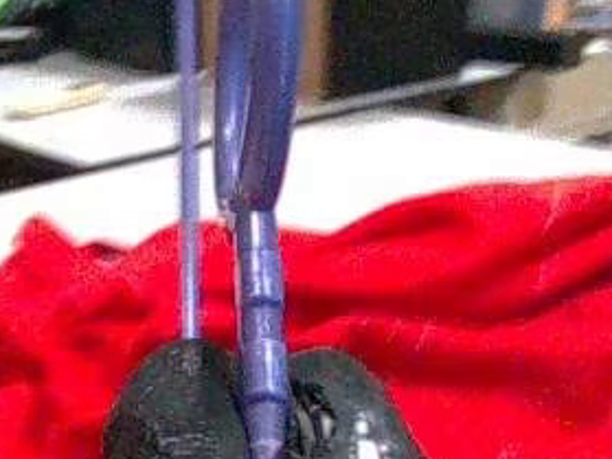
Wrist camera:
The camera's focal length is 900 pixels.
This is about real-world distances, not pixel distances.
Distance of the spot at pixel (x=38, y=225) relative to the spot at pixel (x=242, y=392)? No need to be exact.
Approximately 14 inches
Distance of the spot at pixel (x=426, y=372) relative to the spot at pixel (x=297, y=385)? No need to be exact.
Approximately 6 inches
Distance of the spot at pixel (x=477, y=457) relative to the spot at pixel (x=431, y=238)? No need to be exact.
Approximately 2 inches
